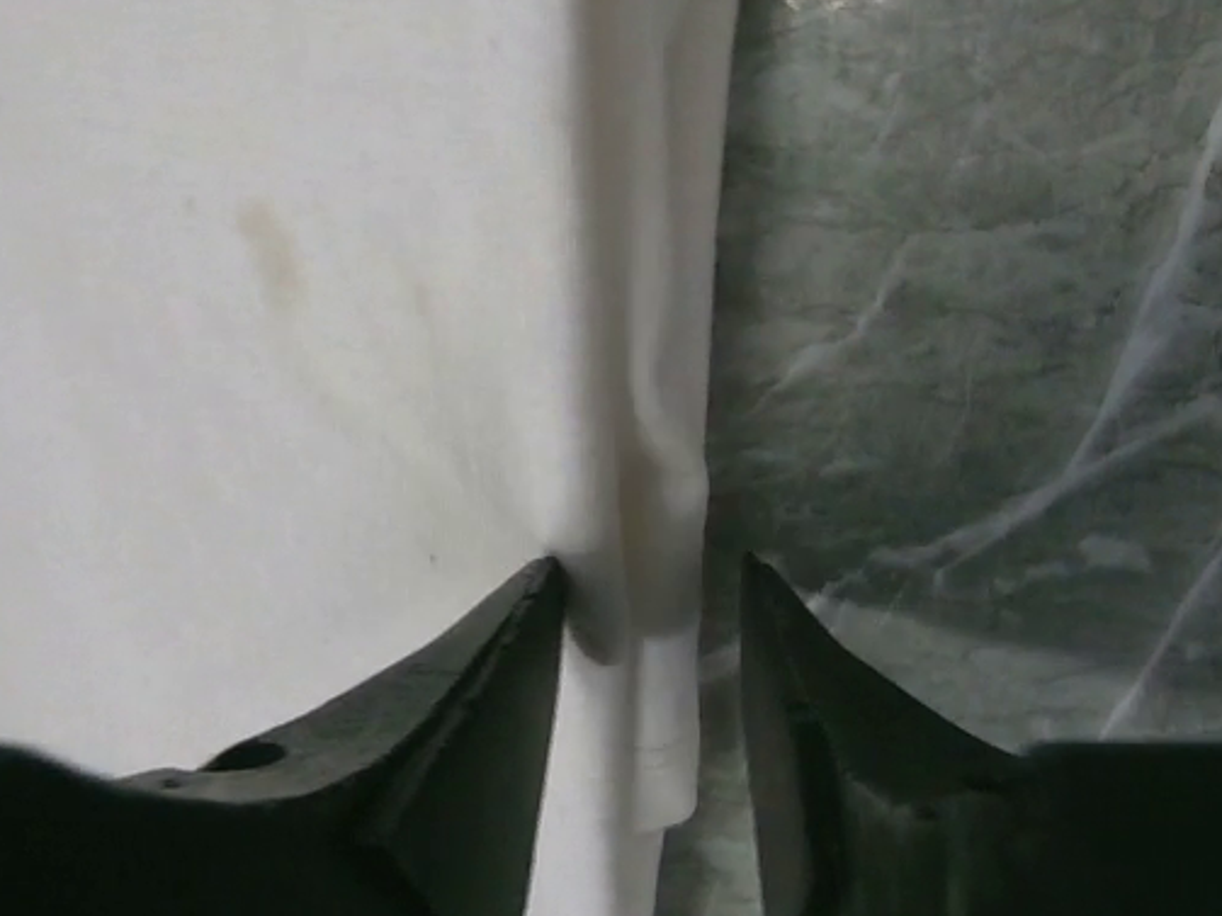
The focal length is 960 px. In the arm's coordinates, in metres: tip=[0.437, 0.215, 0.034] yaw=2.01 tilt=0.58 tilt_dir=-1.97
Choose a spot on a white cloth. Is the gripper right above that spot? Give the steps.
White cloth: at (304, 202)
Where the gripper would land: (648, 584)
Gap right in the image ≈ -0.057 m
Gap up in the image ≈ 0.055 m
Image right, in the arm's axes = (cos(yaw), sin(yaw)) = (cos(2.01), sin(2.01)) = (-0.425, 0.905)
Image up, in the arm's axes = (-sin(yaw), cos(yaw)) = (-0.905, -0.425)
Move = gap right · image right + gap up · image up = -0.057 · (-0.425, 0.905) + 0.055 · (-0.905, -0.425) = (-0.026, -0.075) m
New position = tip + move = (0.437, 0.215) + (-0.026, -0.075) = (0.411, 0.140) m
Distance to move = √((-0.026)² + (-0.075)²) = 0.079 m
Lined up (within 0.02 m)? 0.079 ≥ 0.02, so no
